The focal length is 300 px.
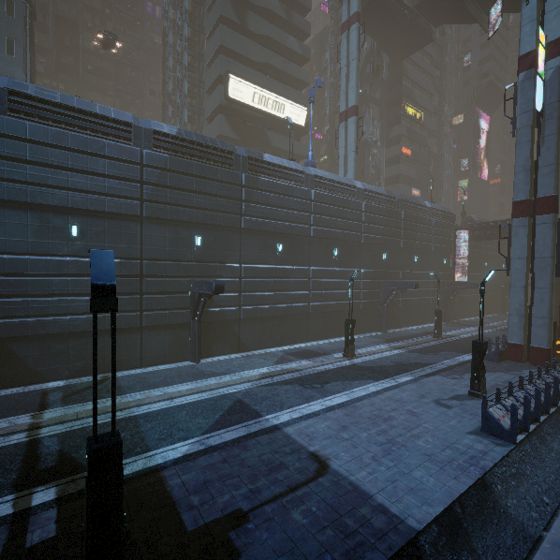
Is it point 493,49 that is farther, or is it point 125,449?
point 493,49

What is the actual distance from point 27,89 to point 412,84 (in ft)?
169

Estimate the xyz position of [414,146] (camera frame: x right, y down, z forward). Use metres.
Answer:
(21.77, -21.54, 48.31)

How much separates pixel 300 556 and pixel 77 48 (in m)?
67.5

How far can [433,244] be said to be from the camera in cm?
3359

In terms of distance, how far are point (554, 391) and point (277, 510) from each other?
41.5ft

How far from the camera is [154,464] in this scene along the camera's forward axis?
325 inches

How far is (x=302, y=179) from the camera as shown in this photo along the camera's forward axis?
23.2m

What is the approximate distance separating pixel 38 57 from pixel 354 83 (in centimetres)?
4635

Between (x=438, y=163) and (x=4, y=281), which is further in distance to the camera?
(x=438, y=163)

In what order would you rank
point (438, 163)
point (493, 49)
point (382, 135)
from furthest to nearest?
point (493, 49), point (438, 163), point (382, 135)

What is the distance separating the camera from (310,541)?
583cm

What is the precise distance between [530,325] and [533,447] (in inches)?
456

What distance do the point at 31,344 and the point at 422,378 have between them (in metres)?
19.1

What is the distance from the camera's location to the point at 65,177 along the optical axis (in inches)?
571

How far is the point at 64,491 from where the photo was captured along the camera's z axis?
7.22 metres

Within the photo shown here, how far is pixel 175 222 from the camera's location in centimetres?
1764

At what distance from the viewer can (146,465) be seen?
8.18 m

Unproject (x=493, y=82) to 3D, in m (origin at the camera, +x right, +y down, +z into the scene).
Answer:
(43.29, -39.96, 60.50)

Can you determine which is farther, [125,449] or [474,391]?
[474,391]

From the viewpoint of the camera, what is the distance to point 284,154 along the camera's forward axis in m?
37.1

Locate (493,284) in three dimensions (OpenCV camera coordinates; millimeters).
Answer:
(31680, 648, 43593)

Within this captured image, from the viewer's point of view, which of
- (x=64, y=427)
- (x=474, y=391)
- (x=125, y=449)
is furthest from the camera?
(x=474, y=391)
